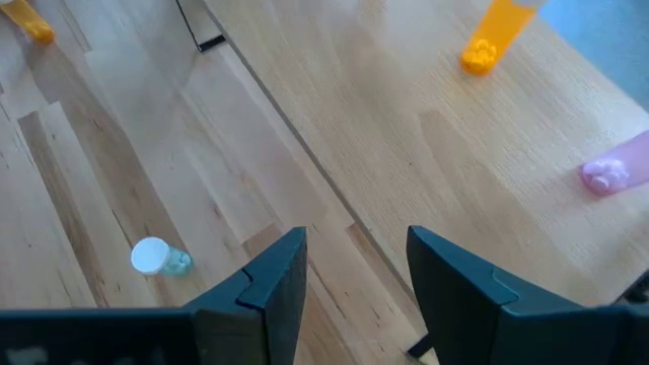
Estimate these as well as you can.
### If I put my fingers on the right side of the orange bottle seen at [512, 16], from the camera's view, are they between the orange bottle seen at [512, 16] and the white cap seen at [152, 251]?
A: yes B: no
B

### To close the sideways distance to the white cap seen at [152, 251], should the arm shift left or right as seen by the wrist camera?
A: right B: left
B

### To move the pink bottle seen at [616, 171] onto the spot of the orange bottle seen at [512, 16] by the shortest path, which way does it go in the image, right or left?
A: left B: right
A

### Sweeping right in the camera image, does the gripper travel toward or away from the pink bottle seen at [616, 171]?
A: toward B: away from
A

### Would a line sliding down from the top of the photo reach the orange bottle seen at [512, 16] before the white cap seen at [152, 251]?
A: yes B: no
A

